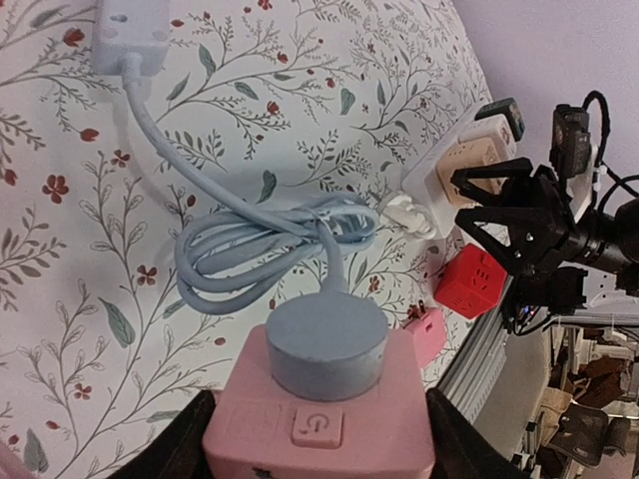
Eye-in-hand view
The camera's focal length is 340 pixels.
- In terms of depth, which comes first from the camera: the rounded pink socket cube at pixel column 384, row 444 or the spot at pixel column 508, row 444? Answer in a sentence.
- Of the rounded pink socket cube at pixel column 384, row 444 and the spot at pixel column 508, row 444, the camera is closer to the rounded pink socket cube at pixel column 384, row 444.
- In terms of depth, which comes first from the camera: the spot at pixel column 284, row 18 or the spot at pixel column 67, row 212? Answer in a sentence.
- Of the spot at pixel column 284, row 18 and the spot at pixel column 67, row 212, the camera is closer to the spot at pixel column 67, row 212.
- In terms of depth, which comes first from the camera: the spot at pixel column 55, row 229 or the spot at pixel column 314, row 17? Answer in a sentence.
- Of the spot at pixel column 55, row 229 and the spot at pixel column 314, row 17, the camera is closer to the spot at pixel column 55, row 229.
